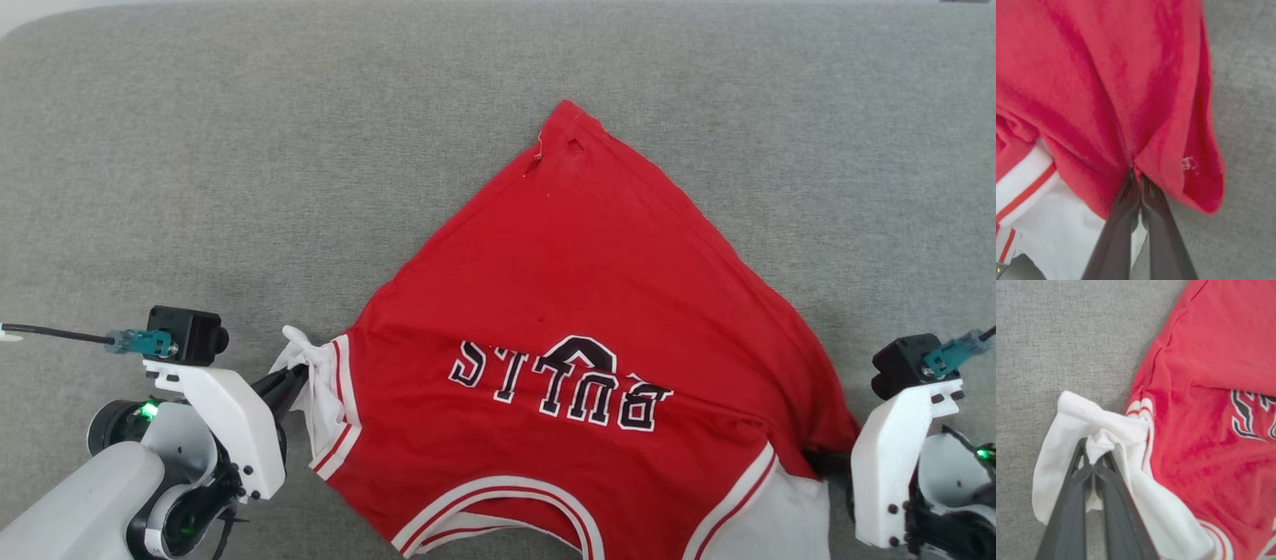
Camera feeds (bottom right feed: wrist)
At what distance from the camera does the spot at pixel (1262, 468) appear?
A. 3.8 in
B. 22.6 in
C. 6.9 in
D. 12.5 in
C
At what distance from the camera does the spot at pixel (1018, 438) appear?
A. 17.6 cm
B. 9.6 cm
B
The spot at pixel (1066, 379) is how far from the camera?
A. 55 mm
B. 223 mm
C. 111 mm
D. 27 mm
C
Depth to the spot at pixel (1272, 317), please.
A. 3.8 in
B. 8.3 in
B
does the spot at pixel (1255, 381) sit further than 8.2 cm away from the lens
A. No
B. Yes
B
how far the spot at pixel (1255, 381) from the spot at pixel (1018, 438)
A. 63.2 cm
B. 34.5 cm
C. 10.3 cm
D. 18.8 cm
D
